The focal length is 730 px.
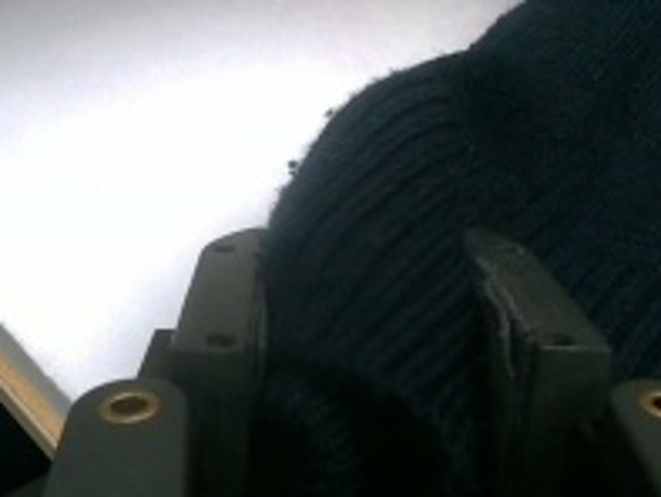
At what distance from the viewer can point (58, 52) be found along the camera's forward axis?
0.552 feet

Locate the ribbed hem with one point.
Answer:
[380,206]

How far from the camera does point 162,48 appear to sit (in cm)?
17.5

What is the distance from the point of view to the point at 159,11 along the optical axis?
0.181 metres

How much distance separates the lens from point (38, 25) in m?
0.171
